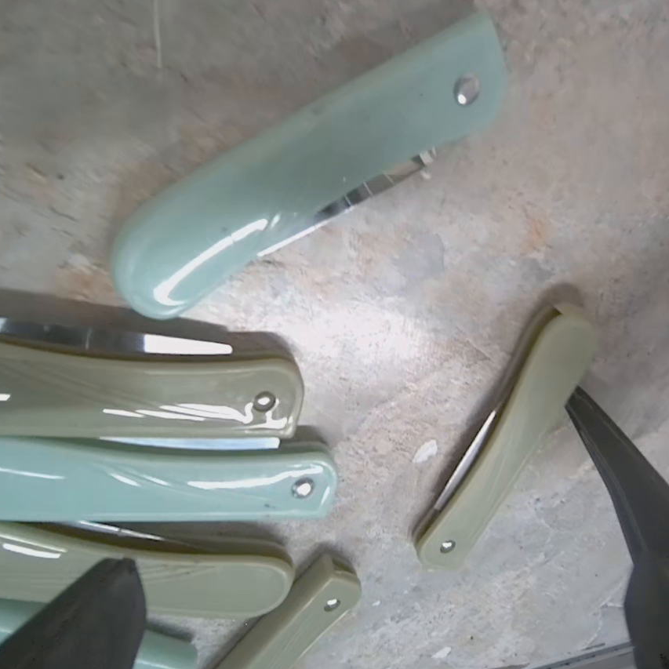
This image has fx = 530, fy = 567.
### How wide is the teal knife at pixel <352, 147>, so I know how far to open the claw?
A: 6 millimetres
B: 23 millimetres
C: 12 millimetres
B: 23 millimetres

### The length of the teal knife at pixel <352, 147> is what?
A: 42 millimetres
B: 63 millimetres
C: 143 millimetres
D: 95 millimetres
D: 95 millimetres

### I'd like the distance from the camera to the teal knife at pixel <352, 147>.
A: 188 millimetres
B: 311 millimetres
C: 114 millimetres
C: 114 millimetres

